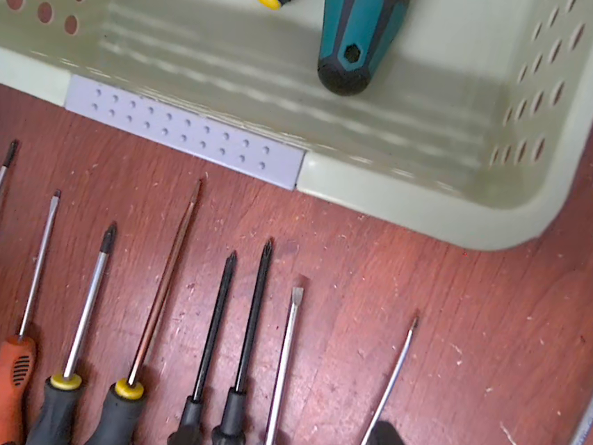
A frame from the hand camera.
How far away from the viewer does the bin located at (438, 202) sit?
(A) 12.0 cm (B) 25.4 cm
A
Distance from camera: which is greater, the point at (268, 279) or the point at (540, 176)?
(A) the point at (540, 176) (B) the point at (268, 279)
B
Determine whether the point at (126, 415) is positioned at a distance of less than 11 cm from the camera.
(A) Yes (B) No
B
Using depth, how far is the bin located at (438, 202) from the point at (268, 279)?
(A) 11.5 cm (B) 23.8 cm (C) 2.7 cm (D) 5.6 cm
A
